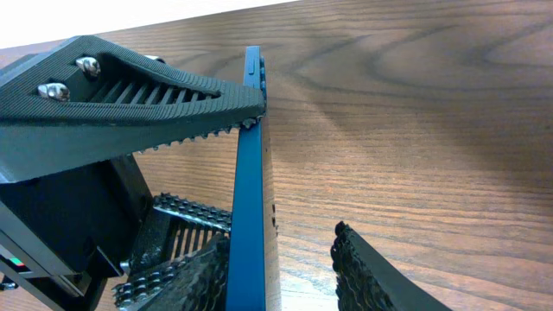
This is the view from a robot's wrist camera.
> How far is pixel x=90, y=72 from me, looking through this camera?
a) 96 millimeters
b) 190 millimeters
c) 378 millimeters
a
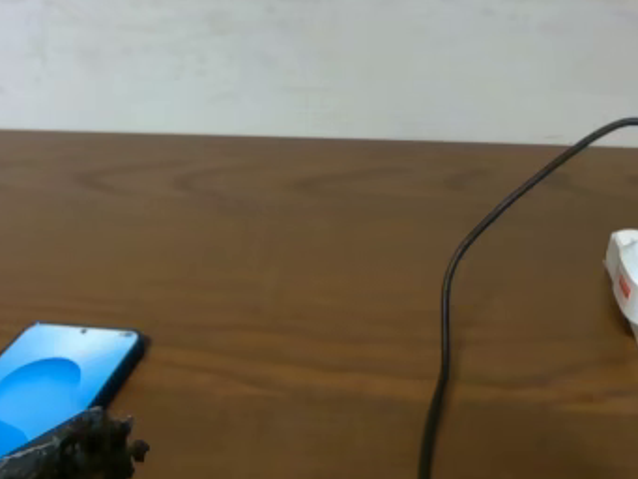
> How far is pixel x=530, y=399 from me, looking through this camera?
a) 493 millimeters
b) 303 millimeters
b
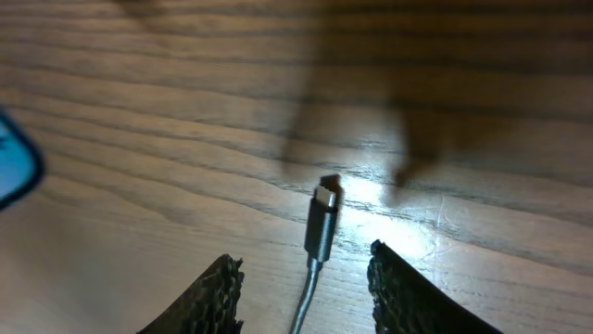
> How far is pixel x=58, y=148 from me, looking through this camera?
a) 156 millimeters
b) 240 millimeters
a
